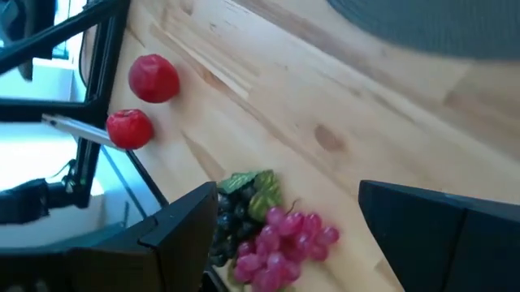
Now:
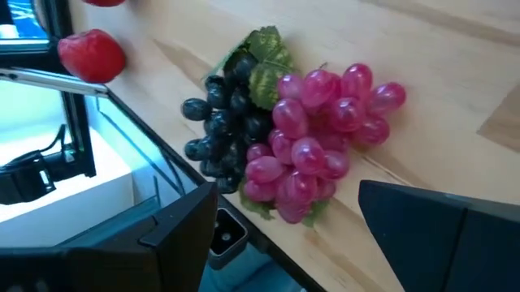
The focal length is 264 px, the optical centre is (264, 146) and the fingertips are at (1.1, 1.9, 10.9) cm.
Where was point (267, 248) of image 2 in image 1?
out of view
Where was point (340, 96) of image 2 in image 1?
[301, 230]
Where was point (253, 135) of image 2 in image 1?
[244, 233]
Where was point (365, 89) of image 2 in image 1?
[316, 229]
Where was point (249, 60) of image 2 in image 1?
[251, 189]
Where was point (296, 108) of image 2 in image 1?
[274, 232]
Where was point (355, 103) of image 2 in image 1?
[309, 238]
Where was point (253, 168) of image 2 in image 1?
[241, 261]
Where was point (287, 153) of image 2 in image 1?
[264, 257]
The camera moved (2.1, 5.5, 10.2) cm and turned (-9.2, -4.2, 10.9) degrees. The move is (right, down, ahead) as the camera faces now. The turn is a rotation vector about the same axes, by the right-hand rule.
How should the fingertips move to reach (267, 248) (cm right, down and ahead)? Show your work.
Same point in image 1: out of view, so can't triangulate
Estimated depth ≈ 26.8 cm
Right of the camera = (x - centre x) * depth / focal length = (267 - 264) * 26.8 / 264 = 0.3 cm
Down from the camera = (y - centre y) * depth / focal length = (248 - 146) * 26.8 / 264 = 10.4 cm
From the fingertips = (right, down, depth) - fingertips = (0.3, 10.4, 26.8) - (1.1, 1.9, 10.9) = (-0.8, 8.5, 15.9) cm
Between the fingers? no
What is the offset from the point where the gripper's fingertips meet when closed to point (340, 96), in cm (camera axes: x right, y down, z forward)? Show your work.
Same point in image 1: (301, 230)
Lens distortion: small
Corrected for the turn = (301, 230) rotated by (9.2, 4.2, -10.9) degrees = (330, 176)
Disparity in y = 176 - 96 = 80 px
Pixels from centre = 176 - 146 = 30 px
Depth = (focal length * move down - pixels from centre * move ahead) / disparity = (264 * 5.5 - 30 * 10.2) / 80 = (1452 - 306) / 80 = 1146 / 80 = 14.3 cm
Right of the camera = (x - centre x) * depth / focal length = (340 - 264) * 14.3 / 264 = 4.1 cm
Down from the camera = (y - centre y) * depth / focal length = (96 - 146) * 14.3 / 264 = -2.7 cm
From the fingertips = (right, down, depth) - fingertips = (4.1, -2.7, 14.3) - (1.1, 1.9, 10.9) = (3.0, -4.6, 3.4) cm
Between the fingers? no
